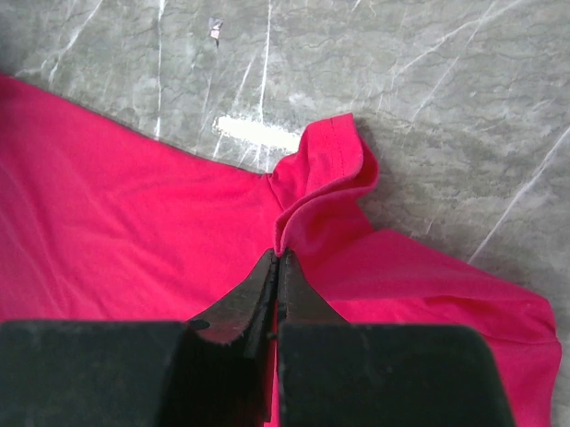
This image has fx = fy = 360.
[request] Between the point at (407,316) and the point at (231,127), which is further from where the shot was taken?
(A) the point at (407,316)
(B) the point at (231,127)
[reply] (B) the point at (231,127)
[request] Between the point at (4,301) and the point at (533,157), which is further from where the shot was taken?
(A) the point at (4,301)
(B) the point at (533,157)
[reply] (A) the point at (4,301)
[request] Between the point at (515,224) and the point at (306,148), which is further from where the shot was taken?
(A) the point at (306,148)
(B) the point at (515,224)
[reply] (A) the point at (306,148)
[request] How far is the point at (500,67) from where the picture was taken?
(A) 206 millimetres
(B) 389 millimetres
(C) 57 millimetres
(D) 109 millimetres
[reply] (A) 206 millimetres
